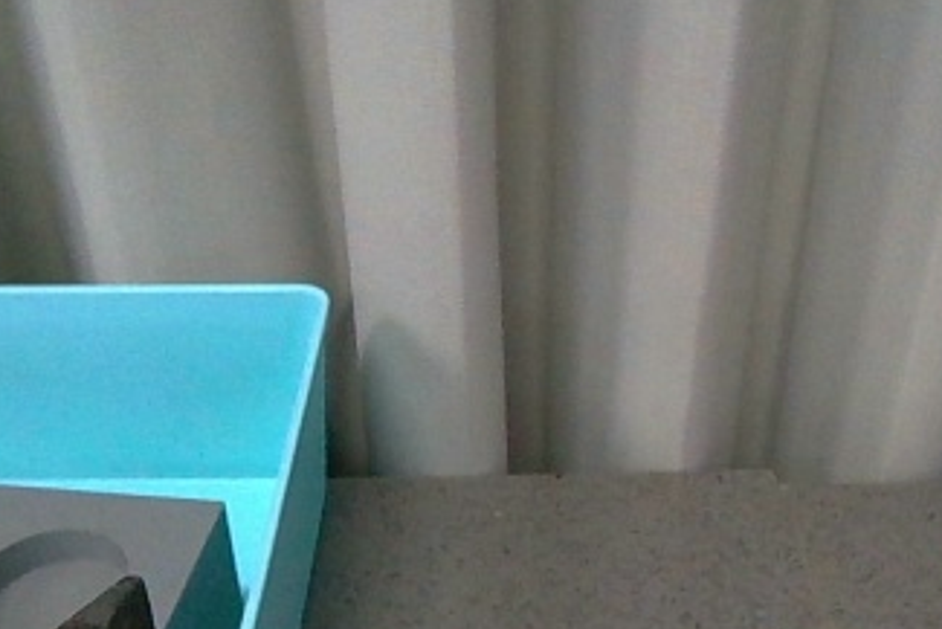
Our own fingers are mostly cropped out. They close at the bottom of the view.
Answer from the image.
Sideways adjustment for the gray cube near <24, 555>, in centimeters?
I'd say 17.4 centimeters left.
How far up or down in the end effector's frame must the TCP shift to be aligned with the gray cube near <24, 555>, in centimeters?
You'd move 18.6 centimeters down.
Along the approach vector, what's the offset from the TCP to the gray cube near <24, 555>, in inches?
8.9 inches forward.
